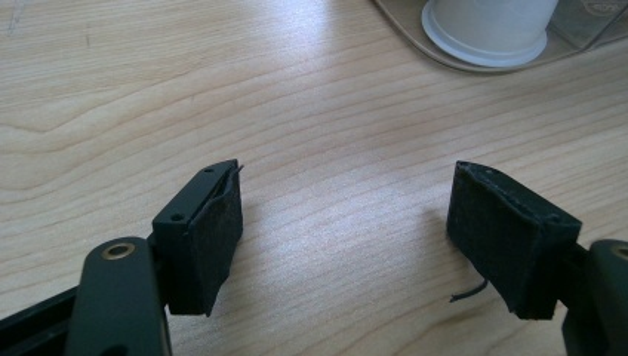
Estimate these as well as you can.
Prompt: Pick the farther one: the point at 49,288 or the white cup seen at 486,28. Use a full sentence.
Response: Of the two, the point at 49,288 and the white cup seen at 486,28, the farther is the white cup seen at 486,28.

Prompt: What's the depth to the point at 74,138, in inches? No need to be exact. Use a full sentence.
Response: Along the camera's viewing axis, the point at 74,138 is 5 in out.

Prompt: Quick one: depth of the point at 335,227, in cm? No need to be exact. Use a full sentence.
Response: The point at 335,227 lies at roughly 10 cm from the camera.

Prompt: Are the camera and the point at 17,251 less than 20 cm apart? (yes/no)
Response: Yes.

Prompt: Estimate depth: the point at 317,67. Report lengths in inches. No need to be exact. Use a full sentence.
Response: Measured from the camera, the point at 317,67 is 5 in away.

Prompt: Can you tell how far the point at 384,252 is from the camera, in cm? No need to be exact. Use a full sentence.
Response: Seen from the camera, the point at 384,252 lies at a depth of 10 cm.

